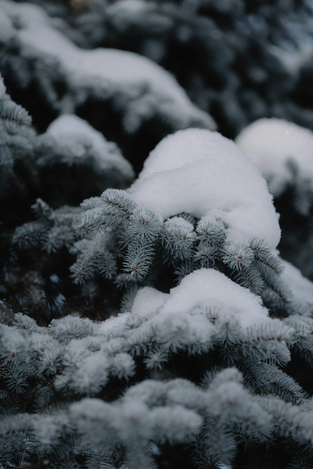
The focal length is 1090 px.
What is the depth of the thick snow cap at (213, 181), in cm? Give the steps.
Edge pixels: (128, 190), (279, 230)
Physical size ~ 19.5 cm
Apparent size = sqrt((279 - 128)**2 + (230 - 190)**2) = 156 px
Distance from the camera = focal length * physical size / apparent size = 1090 * 19.5 / 156 = 136.2 cm
